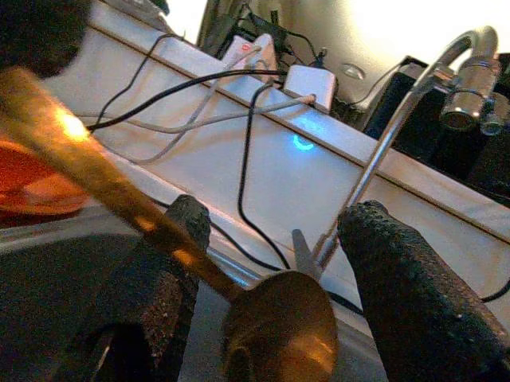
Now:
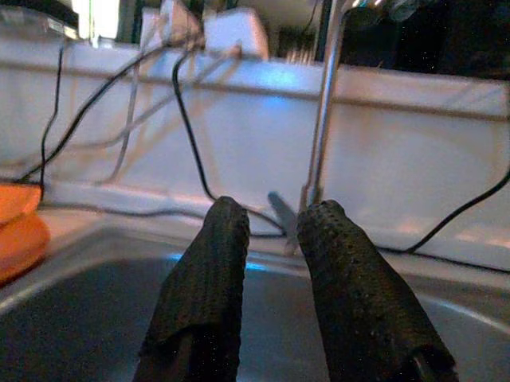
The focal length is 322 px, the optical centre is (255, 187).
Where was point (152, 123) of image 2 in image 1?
[208, 129]
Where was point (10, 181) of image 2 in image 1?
hidden
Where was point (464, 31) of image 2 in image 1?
[493, 158]
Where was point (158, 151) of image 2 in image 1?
[202, 155]
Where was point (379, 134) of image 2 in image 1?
[400, 215]
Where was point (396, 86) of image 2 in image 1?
[430, 180]
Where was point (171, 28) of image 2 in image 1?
[258, 59]
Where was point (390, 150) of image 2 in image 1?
hidden
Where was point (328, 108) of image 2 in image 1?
[370, 176]
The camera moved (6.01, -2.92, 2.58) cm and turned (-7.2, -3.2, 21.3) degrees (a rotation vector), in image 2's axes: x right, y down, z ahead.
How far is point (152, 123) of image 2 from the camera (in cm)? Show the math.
Match in image 1: (208, 129)
Lens distortion: small
With the camera's turn undone = (208, 129) rotated by (7.2, 3.2, -21.3) degrees = (199, 106)
Shift in x = 199 - 152 = 47 px
Pixels from centre = 199 - 255 = -56 px
Depth = (focal length * move right - pixels from centre * move ahead) / shift = (322 * 6.01 - (-56) * 2.58) / 47 = (1935.22 - (-144.48)) / 47 = 2079.7 / 47 = 44.2 cm
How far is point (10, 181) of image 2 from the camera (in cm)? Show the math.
Match in image 1: hidden, so can't triangulate
Estimated depth: about 45.7 cm
